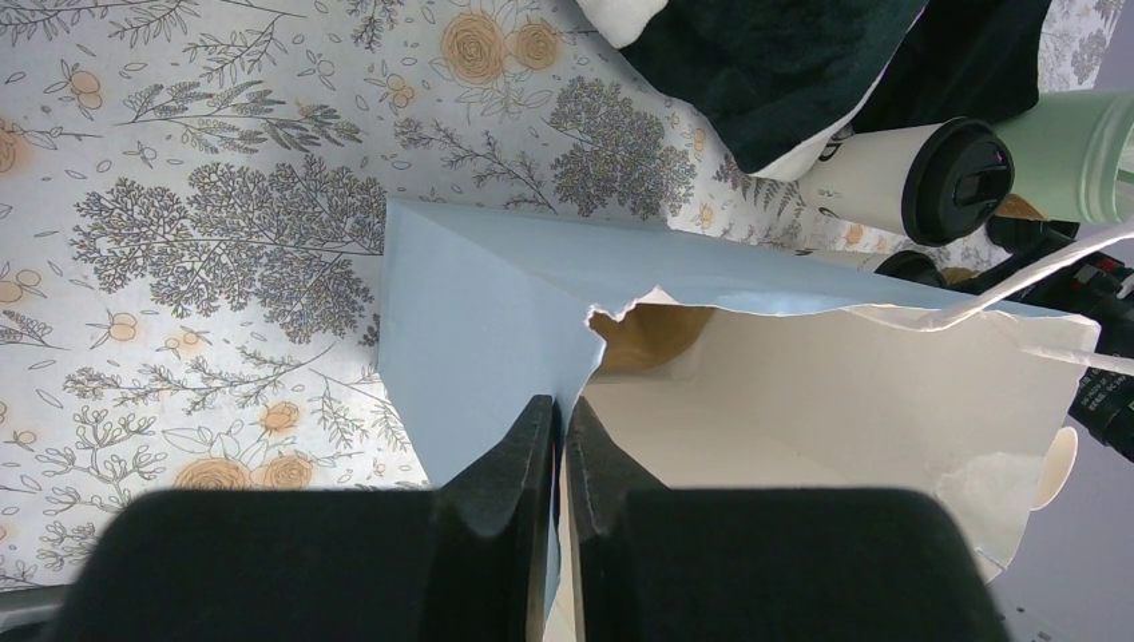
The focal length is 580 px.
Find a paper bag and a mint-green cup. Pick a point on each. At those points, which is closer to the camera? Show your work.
Paper bag: at (832, 388), depth ≈ 30.0 cm
Mint-green cup: at (1065, 139), depth ≈ 44.6 cm
Comparison: 30.0 < 44.6
Closer: paper bag
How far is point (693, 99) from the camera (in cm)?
37.1
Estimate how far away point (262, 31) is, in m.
0.291
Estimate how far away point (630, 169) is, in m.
0.412
